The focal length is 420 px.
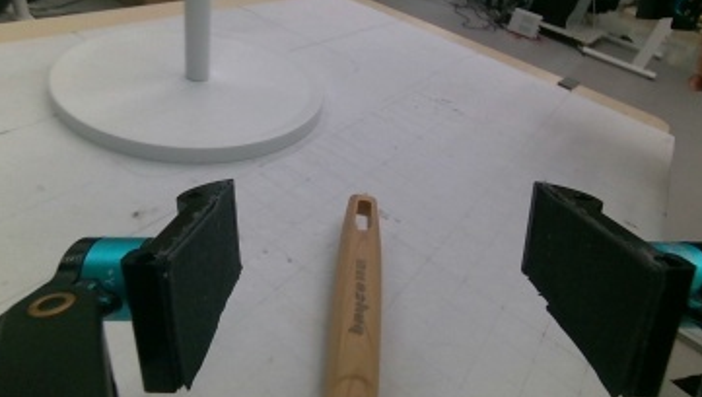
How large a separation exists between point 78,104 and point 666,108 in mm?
3115

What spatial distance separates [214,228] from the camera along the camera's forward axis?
8.4cm

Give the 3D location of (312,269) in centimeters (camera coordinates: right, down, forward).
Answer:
(-2.1, 3.8, 23.0)

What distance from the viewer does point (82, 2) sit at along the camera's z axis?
2017mm

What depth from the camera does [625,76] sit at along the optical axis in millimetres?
2853

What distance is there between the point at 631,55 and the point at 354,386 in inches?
152.70

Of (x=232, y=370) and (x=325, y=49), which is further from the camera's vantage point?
(x=325, y=49)

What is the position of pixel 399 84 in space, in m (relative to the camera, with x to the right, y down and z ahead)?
(0.050, -0.118, 0.434)

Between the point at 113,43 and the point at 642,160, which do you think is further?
the point at 642,160

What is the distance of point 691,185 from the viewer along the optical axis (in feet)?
6.074

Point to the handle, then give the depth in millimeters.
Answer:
(356, 312), 189 millimeters

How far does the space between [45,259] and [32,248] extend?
0.011m

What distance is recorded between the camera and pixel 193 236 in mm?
75

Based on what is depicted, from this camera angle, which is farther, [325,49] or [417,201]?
[325,49]

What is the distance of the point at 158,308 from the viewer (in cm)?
6.6

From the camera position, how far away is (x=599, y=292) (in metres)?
0.079

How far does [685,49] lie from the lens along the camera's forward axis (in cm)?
346.9

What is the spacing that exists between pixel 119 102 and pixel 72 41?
137mm
